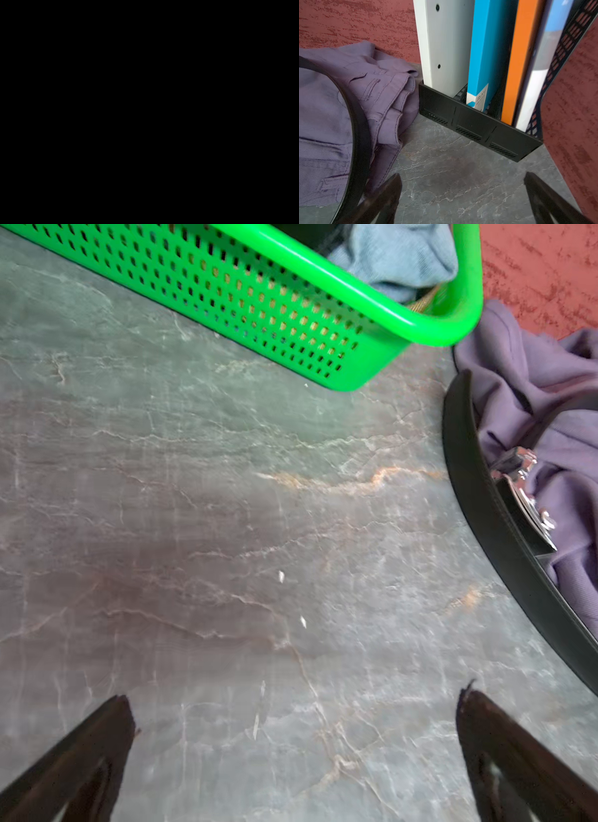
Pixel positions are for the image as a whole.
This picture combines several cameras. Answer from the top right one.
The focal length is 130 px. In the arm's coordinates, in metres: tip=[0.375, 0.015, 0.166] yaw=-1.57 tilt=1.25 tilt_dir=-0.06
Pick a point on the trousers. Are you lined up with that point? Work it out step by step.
Trousers: pixel (314, 116)
Going straight down, the gripper lands at: (445, 214)
Offset right in the image ≈ -0.213 m
Offset up in the image ≈ 0.094 m
Image right, in the arm's axes = (cos(yaw), sin(yaw)) = (cos(-1.57), sin(-1.57)) = (0.001, -1.000)
Image up, in the arm's axes = (-sin(yaw), cos(yaw)) = (1.000, 0.001)
Move = offset right × image right + offset up × image up = -0.213 × (0.001, -1.000) + 0.094 × (1.000, 0.001) = (0.094, 0.213) m
New position = tip + move = (0.375, 0.015) + (0.094, 0.213) = (0.469, 0.228) m
Distance to move = √(0.094² + 0.213²) = 0.233 m
Lined up (within 0.02 m)? 0.233 ≥ 0.02, so no
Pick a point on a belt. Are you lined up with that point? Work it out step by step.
Belt: pixel (361, 125)
Going straight down, the gripper lands at: (445, 214)
Offset right in the image ≈ -0.141 m
Offset up in the image ≈ 0.084 m
Image right, in the arm's axes = (cos(yaw), sin(yaw)) = (cos(-1.57), sin(-1.57)) = (0.001, -1.000)
Image up, in the arm's axes = (-sin(yaw), cos(yaw)) = (1.000, 0.001)
Move = offset right × image right + offset up × image up = -0.141 × (0.001, -1.000) + 0.084 × (1.000, 0.001) = (0.084, 0.141) m
New position = tip + move = (0.375, 0.015) + (0.084, 0.141) = (0.459, 0.156) m
Distance to move = √(0.084² + 0.141²) = 0.164 m
Lined up (within 0.02 m)? 0.164 ≥ 0.02, so no
